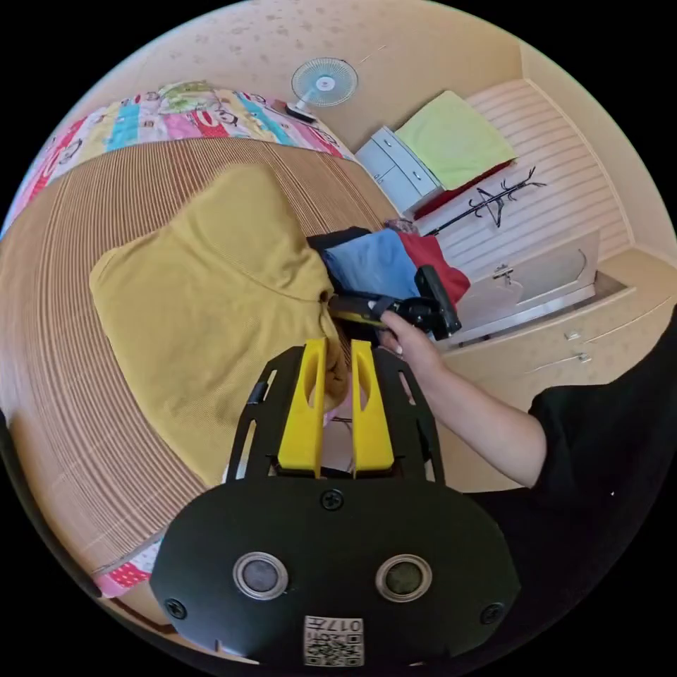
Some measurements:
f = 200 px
From the camera, how far is the surface at (392,223)? No need to be exact.

Approx. 71 cm.

I want to know how far the surface at (392,223) is from the surface at (292,507). No need to be exact.

Approx. 89 cm.

Is it the surface at (379,175) or the surface at (221,335) that's farther from the camera?

The surface at (379,175).

Which sits closer to the camera, the surface at (490,380) or the surface at (227,422), in this frame?

The surface at (227,422).

i need the depth for the surface at (222,470)
No need to be exact.

Approx. 20 cm.

At what distance from the camera does the surface at (292,507) appear? No need to be exact.

Approx. 4 cm.

Estimate the true distance between the surface at (227,422) and the surface at (490,380). No need to be exact.

Approx. 159 cm.

